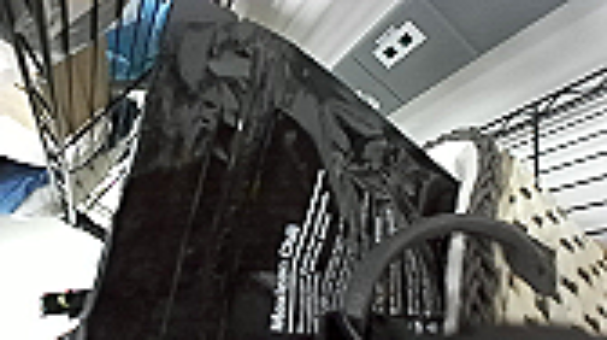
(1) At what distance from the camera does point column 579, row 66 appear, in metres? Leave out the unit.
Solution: 0.423
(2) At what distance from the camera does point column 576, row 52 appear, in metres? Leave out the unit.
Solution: 0.409
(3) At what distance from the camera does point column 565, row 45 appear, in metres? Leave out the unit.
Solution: 0.401
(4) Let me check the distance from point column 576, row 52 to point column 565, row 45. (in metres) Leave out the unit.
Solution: 0.023
